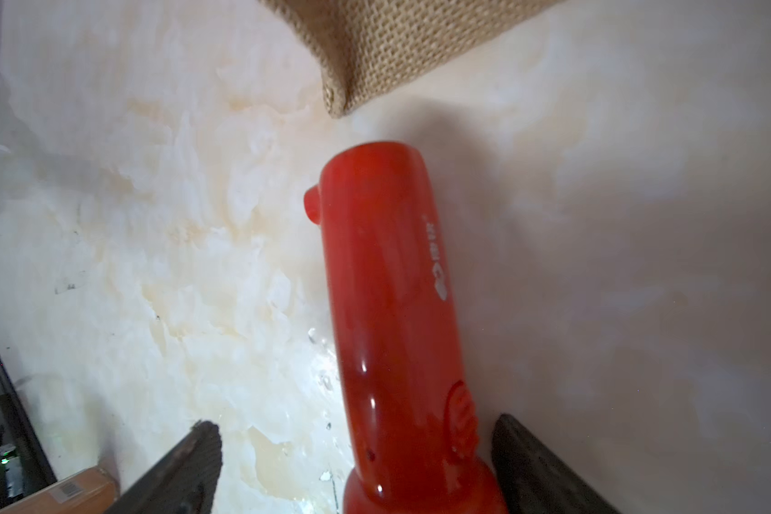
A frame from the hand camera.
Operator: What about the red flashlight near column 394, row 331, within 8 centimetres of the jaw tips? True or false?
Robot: true
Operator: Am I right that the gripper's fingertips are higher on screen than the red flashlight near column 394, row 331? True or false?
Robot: false
